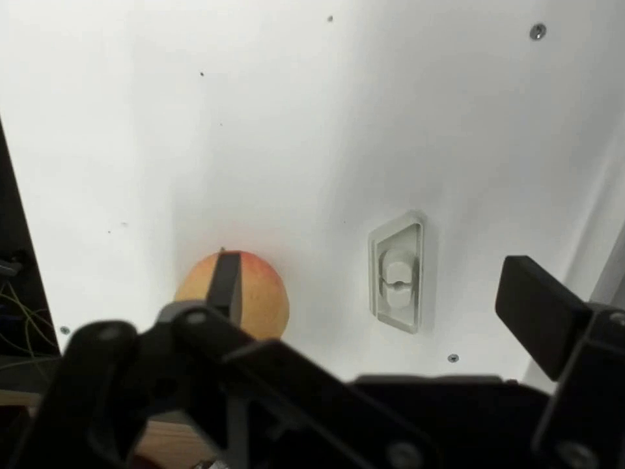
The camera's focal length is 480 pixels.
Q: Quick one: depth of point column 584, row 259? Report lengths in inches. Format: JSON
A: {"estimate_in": 12.2}
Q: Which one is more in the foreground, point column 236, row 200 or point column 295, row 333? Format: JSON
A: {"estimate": "point column 236, row 200"}
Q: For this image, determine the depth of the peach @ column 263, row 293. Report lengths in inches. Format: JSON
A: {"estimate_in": 11.0}
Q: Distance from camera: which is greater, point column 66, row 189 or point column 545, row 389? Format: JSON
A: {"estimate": "point column 545, row 389"}
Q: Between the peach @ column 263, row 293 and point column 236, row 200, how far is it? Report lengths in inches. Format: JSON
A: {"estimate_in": 2.5}
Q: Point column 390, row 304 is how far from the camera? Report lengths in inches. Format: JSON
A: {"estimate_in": 13.0}
